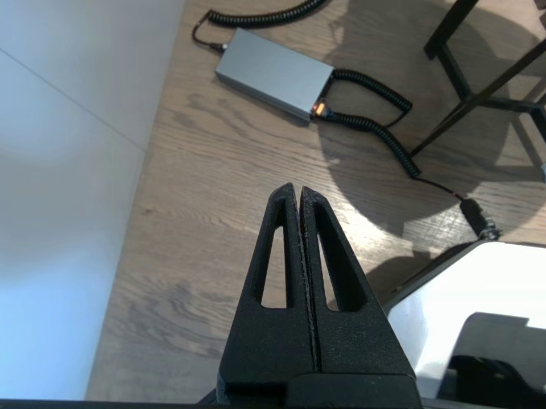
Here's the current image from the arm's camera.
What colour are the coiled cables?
The coiled cables are black.
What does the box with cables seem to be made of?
It seems to be made of metal.
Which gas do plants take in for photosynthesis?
Plants take in carbon dioxide for photosynthesis.
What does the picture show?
A black two-fingered gripper points over a wood-look floor where a grey box with coiled cables lies near some dark legs and a white object.
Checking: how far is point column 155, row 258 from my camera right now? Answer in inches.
The depth is 31.1 in.
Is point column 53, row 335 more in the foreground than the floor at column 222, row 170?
Yes
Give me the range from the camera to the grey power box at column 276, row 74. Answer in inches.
30.8 in or so.
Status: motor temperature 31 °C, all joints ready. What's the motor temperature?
The motor temperature is 31 °C.
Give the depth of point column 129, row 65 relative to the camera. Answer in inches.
Roughly 26.6 in from the viewpoint.
